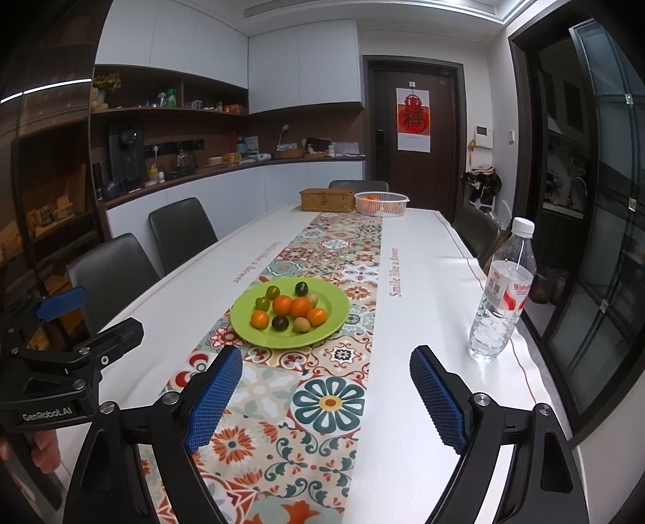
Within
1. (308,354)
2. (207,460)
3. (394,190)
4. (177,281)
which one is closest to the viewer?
(207,460)

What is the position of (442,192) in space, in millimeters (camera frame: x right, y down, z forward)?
(1178, -869, 2228)

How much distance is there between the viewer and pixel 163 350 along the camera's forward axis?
0.363 m

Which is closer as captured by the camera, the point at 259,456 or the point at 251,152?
the point at 259,456

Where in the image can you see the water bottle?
(502, 298)

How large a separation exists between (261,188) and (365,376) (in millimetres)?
2069

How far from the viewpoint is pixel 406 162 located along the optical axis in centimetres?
219.2

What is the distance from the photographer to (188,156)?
148.8 cm

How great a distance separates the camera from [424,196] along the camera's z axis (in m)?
2.303

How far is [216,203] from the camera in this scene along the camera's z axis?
4.859 ft

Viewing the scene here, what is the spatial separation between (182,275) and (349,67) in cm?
200.4

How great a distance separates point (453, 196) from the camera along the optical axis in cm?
218.6

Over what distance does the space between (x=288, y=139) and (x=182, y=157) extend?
1.084 m

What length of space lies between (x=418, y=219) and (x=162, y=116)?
1.751m

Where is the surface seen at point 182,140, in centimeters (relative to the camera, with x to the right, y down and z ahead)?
(-112.0, -106.6, 148.5)

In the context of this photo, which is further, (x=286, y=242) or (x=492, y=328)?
(x=286, y=242)

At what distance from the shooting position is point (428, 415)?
0.259 m

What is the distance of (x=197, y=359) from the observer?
352 millimetres
